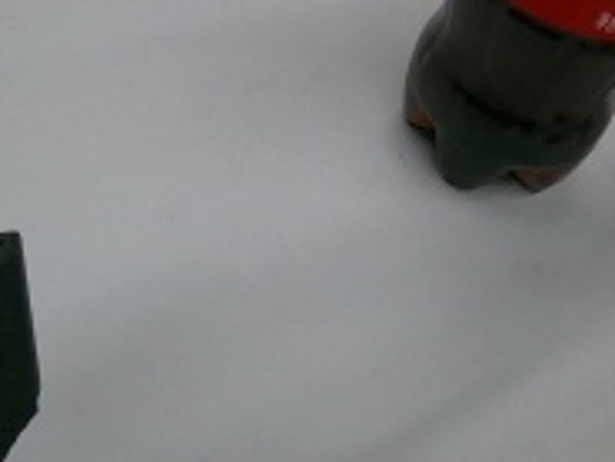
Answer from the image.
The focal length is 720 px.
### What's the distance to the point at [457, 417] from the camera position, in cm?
18.0 cm

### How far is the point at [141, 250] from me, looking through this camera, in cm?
19.4 cm

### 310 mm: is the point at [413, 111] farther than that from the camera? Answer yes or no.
no

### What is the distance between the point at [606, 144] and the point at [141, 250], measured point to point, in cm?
16.4 cm

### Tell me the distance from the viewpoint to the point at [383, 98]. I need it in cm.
24.5 cm

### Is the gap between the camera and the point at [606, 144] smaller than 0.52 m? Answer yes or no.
yes

